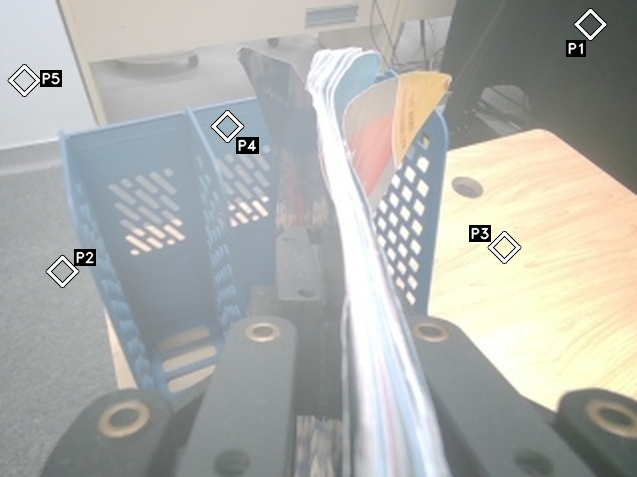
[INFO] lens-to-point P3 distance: 0.62 m
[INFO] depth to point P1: 1.50 m
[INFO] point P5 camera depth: 1.29 m
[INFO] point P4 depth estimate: 0.32 m
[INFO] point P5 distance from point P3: 1.46 m
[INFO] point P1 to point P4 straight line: 1.63 m
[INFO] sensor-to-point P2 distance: 1.19 m
